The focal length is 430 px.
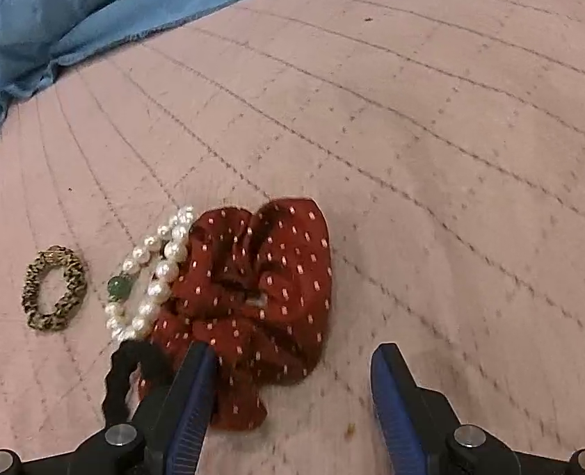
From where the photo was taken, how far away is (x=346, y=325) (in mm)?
149

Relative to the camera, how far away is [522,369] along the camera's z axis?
0.114m

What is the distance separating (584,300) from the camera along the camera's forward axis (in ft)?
0.375

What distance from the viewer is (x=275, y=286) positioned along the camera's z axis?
147mm

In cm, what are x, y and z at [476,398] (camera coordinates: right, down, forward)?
(5.7, 5.0, 11.7)

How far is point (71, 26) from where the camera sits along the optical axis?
41.9 cm

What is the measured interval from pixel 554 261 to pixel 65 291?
24.9cm

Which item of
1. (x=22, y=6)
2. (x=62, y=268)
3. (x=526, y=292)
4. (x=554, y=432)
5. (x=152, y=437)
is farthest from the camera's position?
(x=22, y=6)

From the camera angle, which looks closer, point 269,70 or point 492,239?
point 492,239

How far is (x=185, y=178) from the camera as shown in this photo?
22.8cm

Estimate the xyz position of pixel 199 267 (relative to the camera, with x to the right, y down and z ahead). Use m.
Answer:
(-0.035, 0.011, 0.161)

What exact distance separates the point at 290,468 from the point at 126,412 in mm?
79

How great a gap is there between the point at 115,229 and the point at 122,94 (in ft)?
0.484

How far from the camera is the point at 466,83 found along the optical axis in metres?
0.177

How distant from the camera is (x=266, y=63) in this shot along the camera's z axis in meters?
0.251

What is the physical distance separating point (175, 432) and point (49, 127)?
396 millimetres

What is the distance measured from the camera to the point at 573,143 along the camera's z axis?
140 mm

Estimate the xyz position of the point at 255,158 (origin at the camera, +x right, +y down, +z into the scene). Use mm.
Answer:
(-18, -40, 212)

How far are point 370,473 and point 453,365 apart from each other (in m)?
0.044

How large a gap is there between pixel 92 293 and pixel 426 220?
177 millimetres

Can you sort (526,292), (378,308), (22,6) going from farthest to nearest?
(22,6), (378,308), (526,292)

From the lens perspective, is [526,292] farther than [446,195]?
No

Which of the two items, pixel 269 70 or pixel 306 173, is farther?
pixel 269 70
